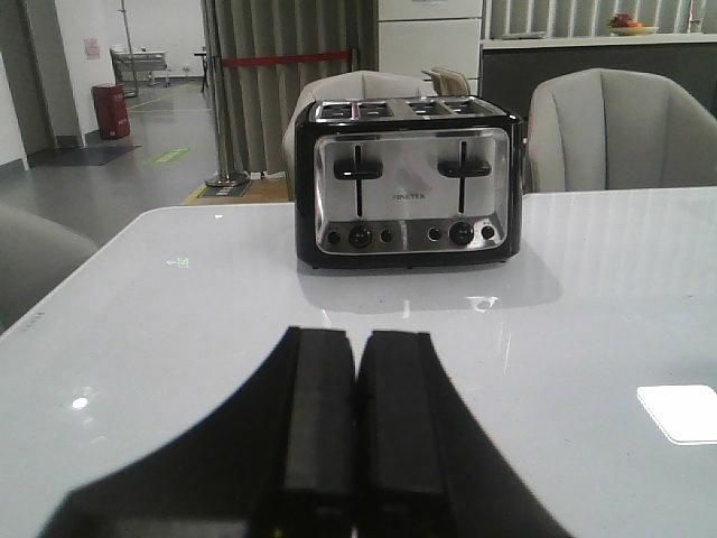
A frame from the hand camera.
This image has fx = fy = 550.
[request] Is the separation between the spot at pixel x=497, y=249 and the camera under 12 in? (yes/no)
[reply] No
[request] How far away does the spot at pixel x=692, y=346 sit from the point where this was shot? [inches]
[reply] About 18.8 in
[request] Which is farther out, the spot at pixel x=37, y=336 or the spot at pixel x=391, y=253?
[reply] The spot at pixel x=391, y=253
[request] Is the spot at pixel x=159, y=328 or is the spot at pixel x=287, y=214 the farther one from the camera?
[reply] The spot at pixel x=287, y=214
